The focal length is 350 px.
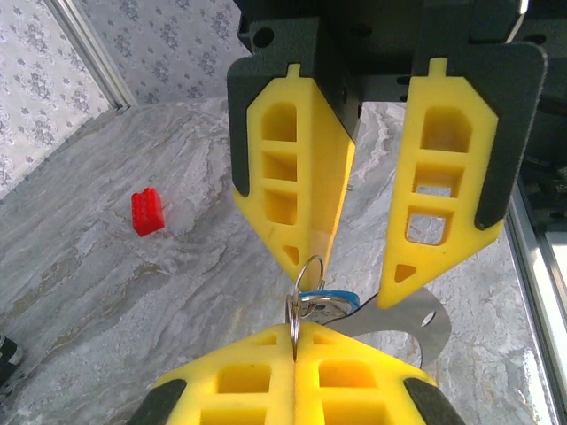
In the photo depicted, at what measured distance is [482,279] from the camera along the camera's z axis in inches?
11.05

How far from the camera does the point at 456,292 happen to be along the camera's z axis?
0.911 ft

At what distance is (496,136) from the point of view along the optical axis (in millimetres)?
76

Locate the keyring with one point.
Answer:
(310, 274)

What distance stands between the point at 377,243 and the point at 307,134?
25.6 centimetres

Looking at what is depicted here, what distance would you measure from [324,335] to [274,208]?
0.134 feet

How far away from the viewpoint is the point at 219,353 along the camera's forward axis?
74mm

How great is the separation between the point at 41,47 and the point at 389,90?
769mm

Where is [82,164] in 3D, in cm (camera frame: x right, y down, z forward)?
(-35.2, -8.4, 59.1)

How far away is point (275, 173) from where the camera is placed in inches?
4.12

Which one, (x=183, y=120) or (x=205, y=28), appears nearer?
(x=183, y=120)

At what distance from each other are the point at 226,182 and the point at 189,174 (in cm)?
6.8

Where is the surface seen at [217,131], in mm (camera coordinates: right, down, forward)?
(-113, -131, 559)

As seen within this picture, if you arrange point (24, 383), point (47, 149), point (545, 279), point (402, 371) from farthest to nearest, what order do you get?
point (47, 149) → point (24, 383) → point (545, 279) → point (402, 371)

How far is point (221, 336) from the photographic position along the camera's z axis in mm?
300

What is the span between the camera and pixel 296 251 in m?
0.106

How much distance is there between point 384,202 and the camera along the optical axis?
0.367 metres

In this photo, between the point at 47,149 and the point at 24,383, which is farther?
the point at 47,149
